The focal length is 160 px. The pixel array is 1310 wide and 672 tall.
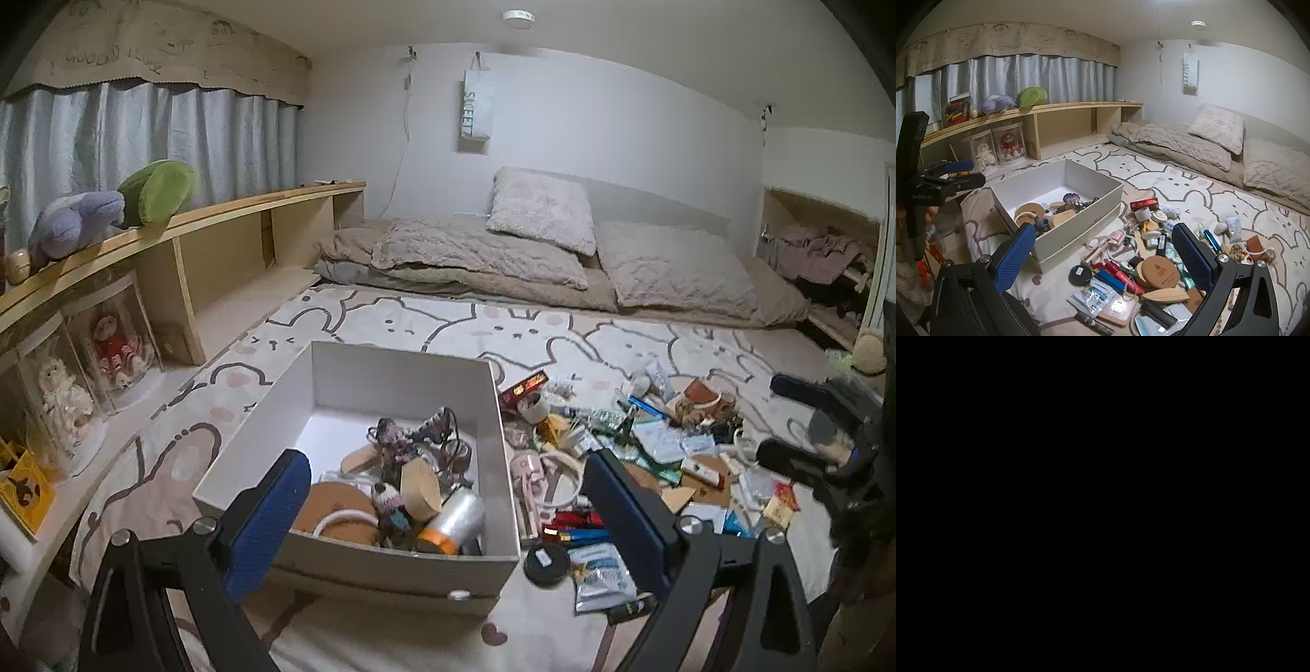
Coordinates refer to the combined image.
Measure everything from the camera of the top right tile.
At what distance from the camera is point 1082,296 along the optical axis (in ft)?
0.758

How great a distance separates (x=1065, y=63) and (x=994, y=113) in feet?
2.490

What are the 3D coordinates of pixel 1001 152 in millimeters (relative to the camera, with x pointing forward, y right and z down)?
(721, -528, -88)

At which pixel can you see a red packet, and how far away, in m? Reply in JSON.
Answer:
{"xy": [1144, 204], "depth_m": 0.464}

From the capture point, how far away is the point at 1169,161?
891mm

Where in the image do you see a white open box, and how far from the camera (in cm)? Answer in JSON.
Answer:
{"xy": [1101, 204], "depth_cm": 39.0}

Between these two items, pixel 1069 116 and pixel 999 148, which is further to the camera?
pixel 1069 116

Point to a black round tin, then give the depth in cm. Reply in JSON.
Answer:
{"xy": [1080, 274], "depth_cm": 28.3}

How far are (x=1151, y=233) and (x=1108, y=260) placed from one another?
12.8cm

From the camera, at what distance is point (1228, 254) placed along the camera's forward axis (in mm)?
281

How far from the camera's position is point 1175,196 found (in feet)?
1.930

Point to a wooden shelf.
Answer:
(1061, 113)

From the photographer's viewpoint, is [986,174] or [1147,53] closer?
[986,174]

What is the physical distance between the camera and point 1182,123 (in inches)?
47.09

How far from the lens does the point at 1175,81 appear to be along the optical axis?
1.100 meters

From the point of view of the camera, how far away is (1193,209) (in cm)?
50.2

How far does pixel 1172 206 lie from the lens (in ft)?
1.558

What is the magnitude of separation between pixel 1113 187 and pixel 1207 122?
830 mm

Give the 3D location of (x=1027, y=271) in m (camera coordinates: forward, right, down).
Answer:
(0.281, -0.172, 0.232)

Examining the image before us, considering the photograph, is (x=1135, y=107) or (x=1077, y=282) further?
(x=1135, y=107)

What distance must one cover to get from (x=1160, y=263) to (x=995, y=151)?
0.837 meters

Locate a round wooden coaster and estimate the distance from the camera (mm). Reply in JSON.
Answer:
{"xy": [1159, 269], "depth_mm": 285}
